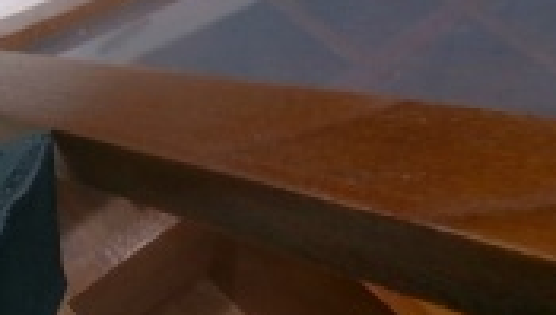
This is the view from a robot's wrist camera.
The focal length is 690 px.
Prompt: how far away is the spot at x=335, y=217 from the camera in this shot
Answer in a sentence.
Response: It's roughly 0.071 metres from the lens.

Prompt: Check the photo: how much farther is the spot at x=227, y=275 than the spot at x=506, y=93? Tell me briefly.
Response: 0.090 metres, approximately.

Prompt: Which is farther from the spot the photo was taken from, the spot at x=258, y=198 or the spot at x=58, y=14? Answer in a sentence.
Response: I think the spot at x=58, y=14.

Prompt: The spot at x=36, y=281 or the spot at x=36, y=14, which one's closer? Answer in a sentence.
Response: That would be the spot at x=36, y=281.

